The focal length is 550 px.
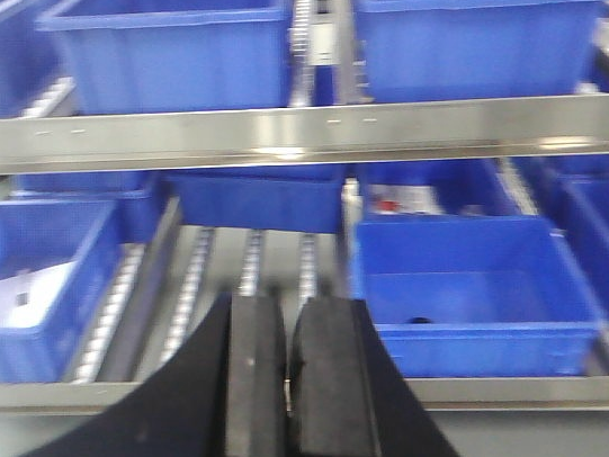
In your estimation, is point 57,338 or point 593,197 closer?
point 57,338

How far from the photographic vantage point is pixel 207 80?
82.7 centimetres

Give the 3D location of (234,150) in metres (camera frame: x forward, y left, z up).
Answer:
(0.872, 0.111, 0.126)

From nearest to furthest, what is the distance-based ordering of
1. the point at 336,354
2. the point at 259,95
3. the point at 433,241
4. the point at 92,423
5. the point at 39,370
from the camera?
the point at 92,423 < the point at 336,354 < the point at 259,95 < the point at 39,370 < the point at 433,241

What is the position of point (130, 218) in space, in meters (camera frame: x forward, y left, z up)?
(1.433, 0.460, 0.026)

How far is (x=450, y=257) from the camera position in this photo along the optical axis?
139.0 cm

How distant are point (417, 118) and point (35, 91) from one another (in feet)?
2.242

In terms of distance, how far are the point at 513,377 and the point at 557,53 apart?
643mm

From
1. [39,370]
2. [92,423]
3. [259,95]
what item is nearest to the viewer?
[92,423]

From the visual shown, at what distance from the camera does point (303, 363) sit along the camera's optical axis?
0.096 m

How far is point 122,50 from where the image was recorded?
0.806 meters

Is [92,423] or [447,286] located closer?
[92,423]

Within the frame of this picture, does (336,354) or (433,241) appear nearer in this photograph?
(336,354)

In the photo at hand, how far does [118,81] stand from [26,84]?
231 mm

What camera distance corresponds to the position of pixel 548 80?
0.840 meters

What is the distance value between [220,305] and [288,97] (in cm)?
78.9

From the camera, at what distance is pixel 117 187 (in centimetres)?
141.3

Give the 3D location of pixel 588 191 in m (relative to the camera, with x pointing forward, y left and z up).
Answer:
(1.433, -0.715, 0.094)

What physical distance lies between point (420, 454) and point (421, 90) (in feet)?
2.711

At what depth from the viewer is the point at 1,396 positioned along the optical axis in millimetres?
1164

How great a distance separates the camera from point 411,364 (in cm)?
112.2

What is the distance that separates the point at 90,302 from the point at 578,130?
40.69 inches

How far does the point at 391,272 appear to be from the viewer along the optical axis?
4.699ft
